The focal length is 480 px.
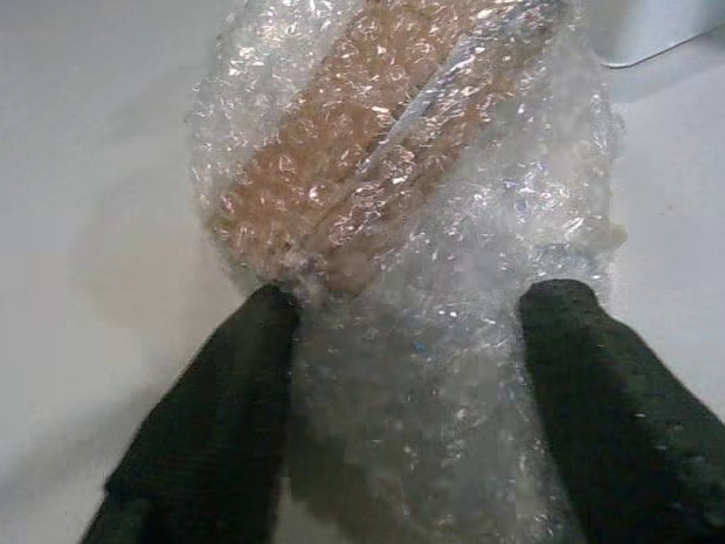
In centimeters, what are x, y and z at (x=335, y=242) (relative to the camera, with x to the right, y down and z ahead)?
(-0.5, -0.5, 8.3)

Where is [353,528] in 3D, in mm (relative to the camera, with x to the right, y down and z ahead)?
(-1, 43, 81)

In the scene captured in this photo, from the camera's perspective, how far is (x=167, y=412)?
0.214 ft

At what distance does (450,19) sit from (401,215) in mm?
40

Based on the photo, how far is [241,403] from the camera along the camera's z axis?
0.069 m

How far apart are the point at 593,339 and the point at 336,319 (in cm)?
4.2

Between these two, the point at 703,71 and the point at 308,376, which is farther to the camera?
the point at 703,71

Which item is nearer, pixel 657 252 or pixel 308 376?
pixel 308 376

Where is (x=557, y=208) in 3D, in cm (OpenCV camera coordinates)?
(4.0, -1.3, 9.7)

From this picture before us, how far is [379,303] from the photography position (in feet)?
0.275

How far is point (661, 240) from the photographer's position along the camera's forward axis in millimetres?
114

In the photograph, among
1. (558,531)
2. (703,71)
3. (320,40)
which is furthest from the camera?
(703,71)

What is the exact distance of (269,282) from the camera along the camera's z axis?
88 millimetres

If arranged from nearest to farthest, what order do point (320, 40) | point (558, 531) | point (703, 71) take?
point (558, 531)
point (320, 40)
point (703, 71)

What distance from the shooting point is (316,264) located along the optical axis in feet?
0.275

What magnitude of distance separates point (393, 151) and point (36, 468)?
4.26 inches

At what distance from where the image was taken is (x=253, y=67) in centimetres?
10.1

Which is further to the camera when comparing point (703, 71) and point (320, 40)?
point (703, 71)

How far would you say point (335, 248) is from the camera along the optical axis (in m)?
0.083

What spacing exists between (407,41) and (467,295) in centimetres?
4.9

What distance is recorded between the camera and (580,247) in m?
0.098

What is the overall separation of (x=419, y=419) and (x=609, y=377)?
0.101 ft
